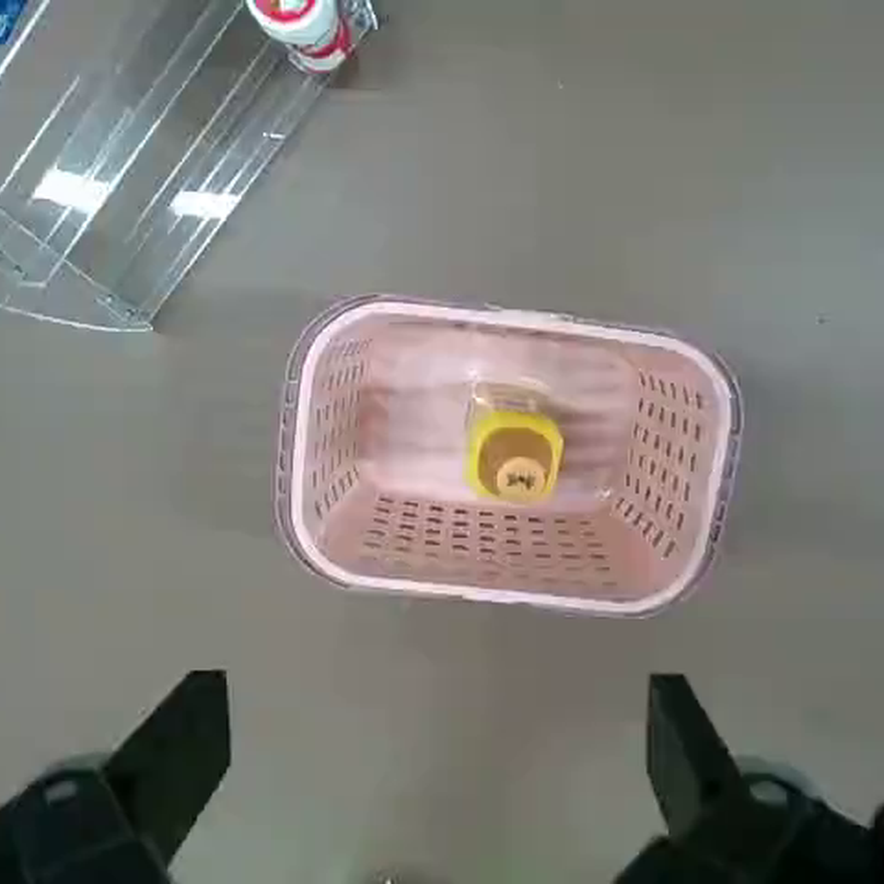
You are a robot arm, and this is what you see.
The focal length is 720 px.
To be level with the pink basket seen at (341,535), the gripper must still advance 36.4 cm.
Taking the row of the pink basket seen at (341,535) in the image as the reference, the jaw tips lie below it.
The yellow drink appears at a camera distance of 45.9 cm.
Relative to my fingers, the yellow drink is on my right.
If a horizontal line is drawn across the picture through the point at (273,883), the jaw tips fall above it.
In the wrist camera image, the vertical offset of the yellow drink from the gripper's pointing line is 1.0 cm up.
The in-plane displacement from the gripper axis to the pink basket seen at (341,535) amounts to 10.0 cm left and 5.7 cm down.
